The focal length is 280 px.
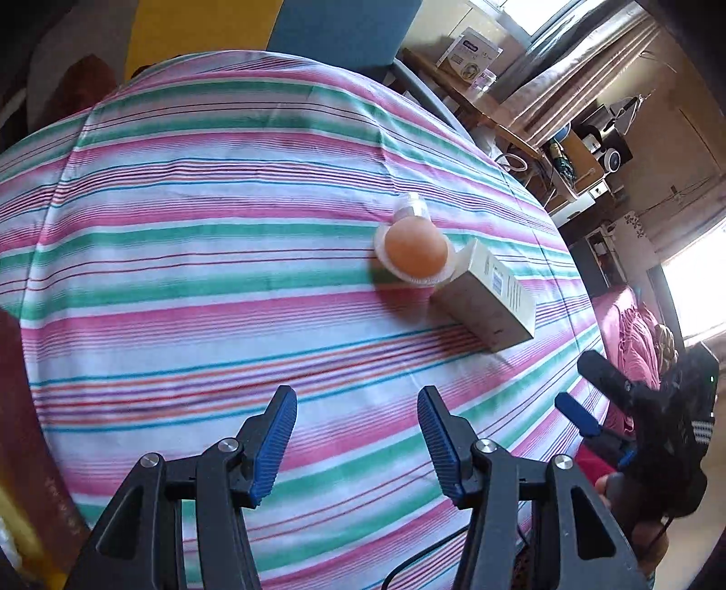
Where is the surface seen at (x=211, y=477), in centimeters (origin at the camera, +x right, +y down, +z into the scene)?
(-4.1, 4.5, 6.1)

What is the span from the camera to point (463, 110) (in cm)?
62.3

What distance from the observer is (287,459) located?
0.149m

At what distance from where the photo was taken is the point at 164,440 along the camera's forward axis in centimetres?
11.9

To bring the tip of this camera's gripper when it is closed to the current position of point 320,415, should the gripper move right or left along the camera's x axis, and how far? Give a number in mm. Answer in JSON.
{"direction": "left", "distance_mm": 23}

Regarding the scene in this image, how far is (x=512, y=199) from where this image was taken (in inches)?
17.41

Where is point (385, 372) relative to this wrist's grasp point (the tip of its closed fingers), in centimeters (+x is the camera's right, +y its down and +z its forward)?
(2.1, 0.6, 7.1)

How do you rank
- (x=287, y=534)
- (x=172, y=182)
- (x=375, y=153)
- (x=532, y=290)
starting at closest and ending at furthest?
(x=287, y=534) < (x=172, y=182) < (x=375, y=153) < (x=532, y=290)

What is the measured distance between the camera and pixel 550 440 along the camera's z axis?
259mm

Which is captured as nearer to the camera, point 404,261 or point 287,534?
point 287,534

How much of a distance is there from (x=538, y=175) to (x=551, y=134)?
0.972 feet

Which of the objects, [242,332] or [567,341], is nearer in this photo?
[242,332]

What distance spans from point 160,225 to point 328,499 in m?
0.220

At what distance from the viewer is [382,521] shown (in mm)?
155

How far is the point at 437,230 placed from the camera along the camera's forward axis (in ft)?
0.751

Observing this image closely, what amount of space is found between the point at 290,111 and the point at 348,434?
30.1 centimetres

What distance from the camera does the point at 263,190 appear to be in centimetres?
20.9

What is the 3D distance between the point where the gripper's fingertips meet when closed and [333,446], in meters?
0.060

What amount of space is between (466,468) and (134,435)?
0.545 ft

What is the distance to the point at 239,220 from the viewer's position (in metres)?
0.190

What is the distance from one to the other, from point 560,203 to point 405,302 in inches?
79.93

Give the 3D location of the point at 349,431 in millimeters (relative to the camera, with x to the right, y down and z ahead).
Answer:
(-5, 75, 173)

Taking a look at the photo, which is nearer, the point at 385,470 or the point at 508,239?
the point at 385,470

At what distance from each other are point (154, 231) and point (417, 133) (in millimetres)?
351

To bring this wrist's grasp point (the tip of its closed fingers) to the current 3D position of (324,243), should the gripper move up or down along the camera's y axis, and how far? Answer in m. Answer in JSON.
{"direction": "up", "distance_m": 0.094}

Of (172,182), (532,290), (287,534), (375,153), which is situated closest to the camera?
(287,534)

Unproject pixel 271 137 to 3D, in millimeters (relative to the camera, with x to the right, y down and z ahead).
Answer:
(-84, -177, 223)
